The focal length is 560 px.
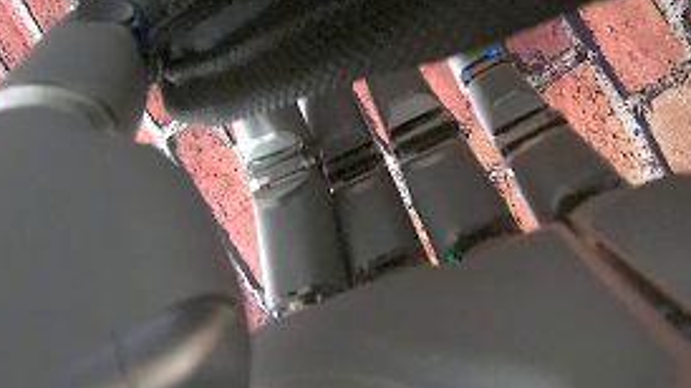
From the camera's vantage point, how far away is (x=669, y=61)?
1.585ft

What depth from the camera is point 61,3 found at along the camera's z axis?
0.607m

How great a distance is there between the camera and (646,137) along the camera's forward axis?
0.500 metres

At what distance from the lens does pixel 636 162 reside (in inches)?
19.92

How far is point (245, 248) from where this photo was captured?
2.062 feet

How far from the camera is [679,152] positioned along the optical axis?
1.637ft

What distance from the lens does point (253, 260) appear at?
629 mm
